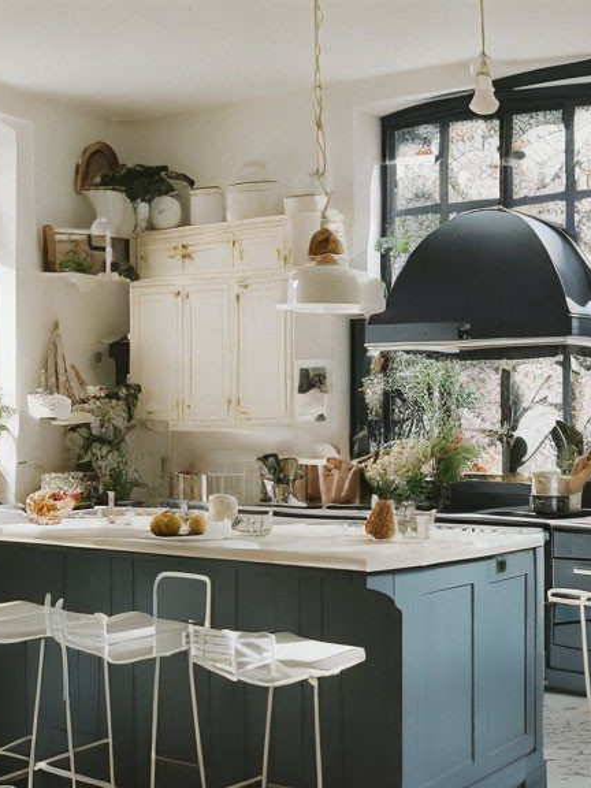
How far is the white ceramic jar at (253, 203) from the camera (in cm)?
711.3
